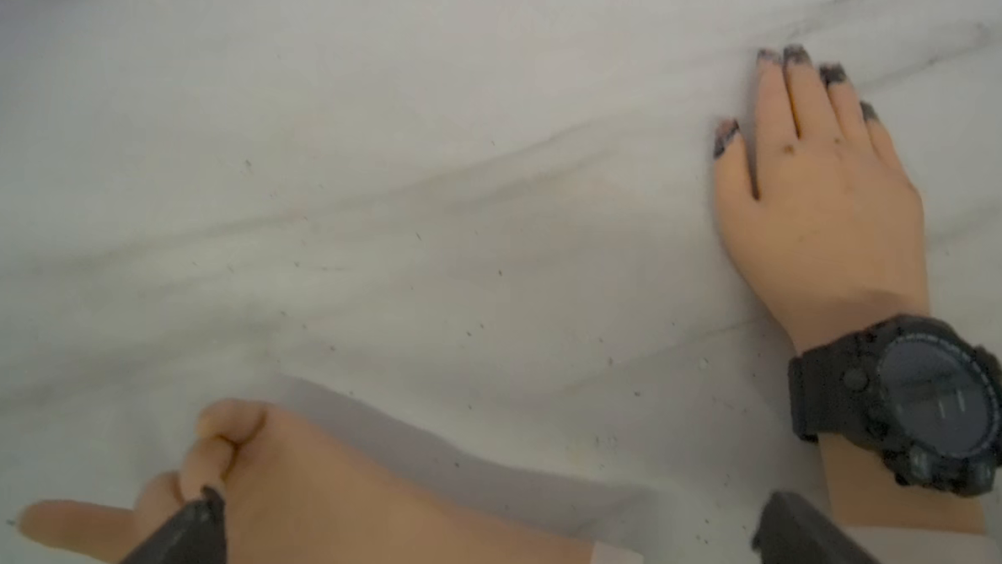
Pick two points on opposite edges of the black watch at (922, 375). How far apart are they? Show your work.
Physical span ≈ 5.1 cm
Opposite edges: (884, 462), (946, 324)
Span in pixels = √((946 − 884)² + (462 − 324)²) = 151 px
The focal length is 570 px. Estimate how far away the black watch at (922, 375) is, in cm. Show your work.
Distance from the camera = focal length × physical span / span in pixels = 570 × 5.1 / 151 = 19.3 cm
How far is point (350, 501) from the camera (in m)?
0.22
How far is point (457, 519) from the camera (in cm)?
21.4
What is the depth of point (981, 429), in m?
0.18
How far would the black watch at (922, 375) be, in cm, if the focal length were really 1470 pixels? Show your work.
Distance from the camera = focal length × physical span / span in pixels = 1470 × 5.1 / 151 = 49.6 cm
